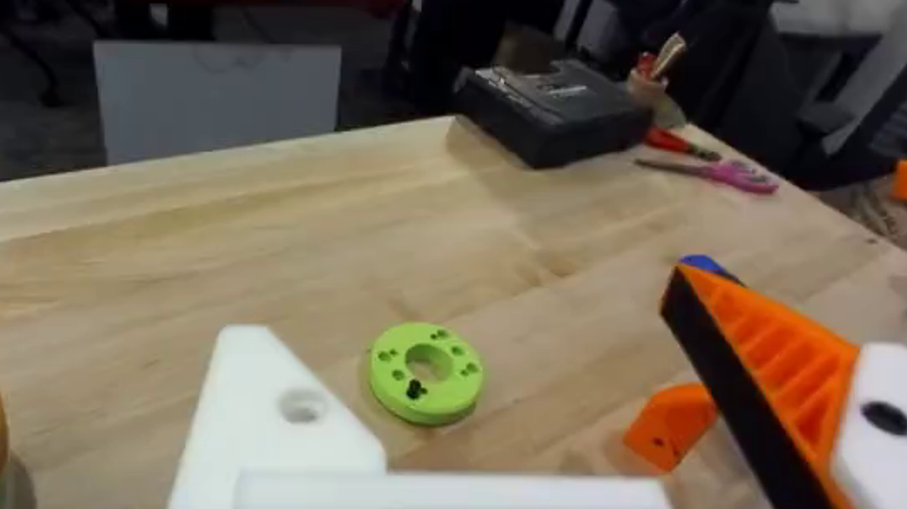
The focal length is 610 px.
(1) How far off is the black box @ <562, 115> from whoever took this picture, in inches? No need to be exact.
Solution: ~30 inches
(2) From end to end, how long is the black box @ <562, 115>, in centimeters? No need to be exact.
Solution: ~24 centimeters
